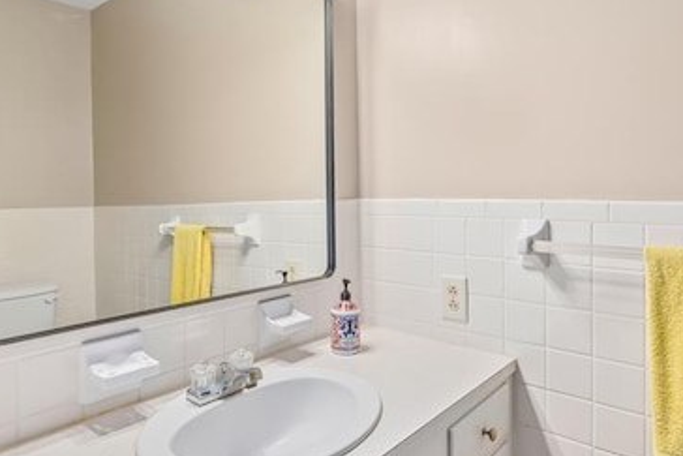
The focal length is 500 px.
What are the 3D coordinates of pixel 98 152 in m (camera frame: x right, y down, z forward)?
(-0.46, -0.14, 0.94)

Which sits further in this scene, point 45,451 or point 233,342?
point 233,342

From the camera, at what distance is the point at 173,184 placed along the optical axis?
3.59ft

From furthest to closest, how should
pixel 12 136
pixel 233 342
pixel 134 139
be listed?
1. pixel 233 342
2. pixel 134 139
3. pixel 12 136

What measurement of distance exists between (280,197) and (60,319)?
1.98 feet

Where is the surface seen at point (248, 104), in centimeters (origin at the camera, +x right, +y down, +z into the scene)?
(-24, -32, 126)

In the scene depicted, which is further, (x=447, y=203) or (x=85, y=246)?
(x=447, y=203)

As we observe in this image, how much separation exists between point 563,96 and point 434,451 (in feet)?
2.63

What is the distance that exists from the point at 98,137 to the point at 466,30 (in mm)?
906

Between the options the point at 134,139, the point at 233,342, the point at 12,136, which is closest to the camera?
the point at 12,136

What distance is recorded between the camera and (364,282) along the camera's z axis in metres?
1.53

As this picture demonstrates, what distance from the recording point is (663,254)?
37.7 inches

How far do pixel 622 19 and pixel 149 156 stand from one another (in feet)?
3.40

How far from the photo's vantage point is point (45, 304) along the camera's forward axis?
2.88 feet

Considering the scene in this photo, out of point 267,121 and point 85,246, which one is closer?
point 85,246

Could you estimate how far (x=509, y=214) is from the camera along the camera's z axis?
122 centimetres

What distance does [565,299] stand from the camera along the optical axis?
1150 millimetres

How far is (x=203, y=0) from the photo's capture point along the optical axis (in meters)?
1.13

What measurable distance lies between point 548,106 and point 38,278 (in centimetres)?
110

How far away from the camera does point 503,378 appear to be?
3.88 feet

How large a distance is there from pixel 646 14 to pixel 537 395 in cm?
87

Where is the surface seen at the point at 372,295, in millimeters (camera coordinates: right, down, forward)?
(91, 197, 1514)

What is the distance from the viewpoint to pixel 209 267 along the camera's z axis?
1.16 meters
